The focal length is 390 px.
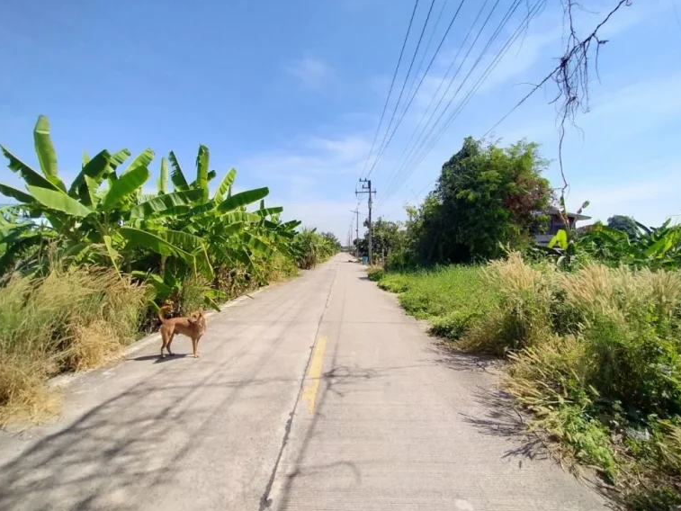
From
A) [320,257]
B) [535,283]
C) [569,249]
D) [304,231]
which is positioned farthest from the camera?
[320,257]

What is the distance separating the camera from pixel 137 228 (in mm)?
7351

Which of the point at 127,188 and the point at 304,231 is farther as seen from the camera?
the point at 304,231

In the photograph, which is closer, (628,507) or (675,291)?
(628,507)

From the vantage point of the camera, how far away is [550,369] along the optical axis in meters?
4.75

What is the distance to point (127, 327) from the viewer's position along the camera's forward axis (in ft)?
21.6

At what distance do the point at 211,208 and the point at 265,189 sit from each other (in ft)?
4.77

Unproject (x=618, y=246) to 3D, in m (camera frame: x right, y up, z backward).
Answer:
(7.17, 0.22, -10.12)

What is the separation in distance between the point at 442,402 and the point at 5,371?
439 cm

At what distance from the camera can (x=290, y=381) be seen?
197 inches

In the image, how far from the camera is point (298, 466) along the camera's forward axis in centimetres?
302

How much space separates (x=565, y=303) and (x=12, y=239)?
30.3 ft

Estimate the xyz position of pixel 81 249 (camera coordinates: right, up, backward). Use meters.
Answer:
(-4.49, 0.10, -6.81)

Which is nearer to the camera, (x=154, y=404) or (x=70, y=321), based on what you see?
(x=154, y=404)

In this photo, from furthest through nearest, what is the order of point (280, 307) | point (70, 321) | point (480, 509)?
point (280, 307) → point (70, 321) → point (480, 509)

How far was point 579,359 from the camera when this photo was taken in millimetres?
4493

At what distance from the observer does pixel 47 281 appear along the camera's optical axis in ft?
16.6

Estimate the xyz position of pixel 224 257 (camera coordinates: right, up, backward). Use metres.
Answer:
(-3.25, -0.07, -11.03)

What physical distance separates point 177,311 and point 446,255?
62.9ft

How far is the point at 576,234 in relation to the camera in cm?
1107

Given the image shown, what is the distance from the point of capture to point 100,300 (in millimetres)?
6191

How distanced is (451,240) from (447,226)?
959 mm

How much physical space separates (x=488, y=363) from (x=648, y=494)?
11.3ft
